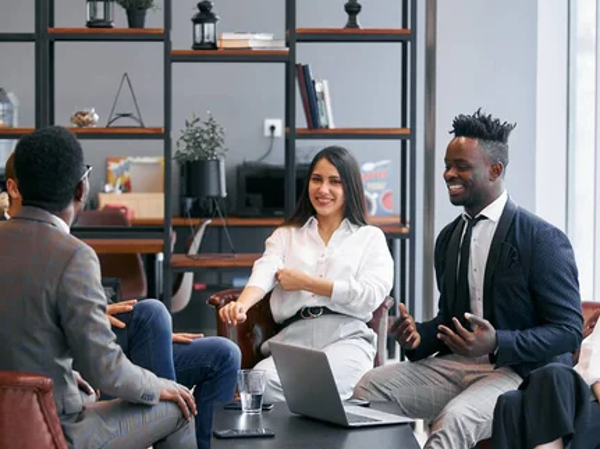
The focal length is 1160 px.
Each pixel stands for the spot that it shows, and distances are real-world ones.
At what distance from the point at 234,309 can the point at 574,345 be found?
46.0 inches

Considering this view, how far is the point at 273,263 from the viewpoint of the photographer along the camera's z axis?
4.20m

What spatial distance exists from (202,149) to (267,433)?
3.73 meters

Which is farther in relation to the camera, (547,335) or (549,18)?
(549,18)

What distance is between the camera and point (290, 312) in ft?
13.8

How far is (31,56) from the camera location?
8389 mm

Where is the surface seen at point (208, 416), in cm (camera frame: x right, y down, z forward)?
(-31, 64, 387)

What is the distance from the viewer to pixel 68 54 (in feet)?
27.6

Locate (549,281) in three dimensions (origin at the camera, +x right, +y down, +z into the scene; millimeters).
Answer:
(758, 174, 3527)

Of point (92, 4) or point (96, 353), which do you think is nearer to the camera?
point (96, 353)

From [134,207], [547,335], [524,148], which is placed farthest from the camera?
[134,207]

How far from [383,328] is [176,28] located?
4.60 meters

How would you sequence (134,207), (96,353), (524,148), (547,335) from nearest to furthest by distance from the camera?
(96,353) < (547,335) < (524,148) < (134,207)

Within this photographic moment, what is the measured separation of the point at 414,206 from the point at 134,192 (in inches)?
111

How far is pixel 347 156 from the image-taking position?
422cm

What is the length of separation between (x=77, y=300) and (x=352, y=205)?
1.72 metres

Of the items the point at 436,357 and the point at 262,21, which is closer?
the point at 436,357

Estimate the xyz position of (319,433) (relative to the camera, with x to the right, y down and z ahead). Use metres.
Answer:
(0.05, 0.55, 3.04)

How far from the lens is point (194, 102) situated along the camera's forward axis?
8482 millimetres

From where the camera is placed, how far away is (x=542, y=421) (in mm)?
3058

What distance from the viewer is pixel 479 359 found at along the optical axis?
3694 mm

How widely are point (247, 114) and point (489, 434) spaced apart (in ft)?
17.5

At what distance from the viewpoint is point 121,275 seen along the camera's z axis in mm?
7120
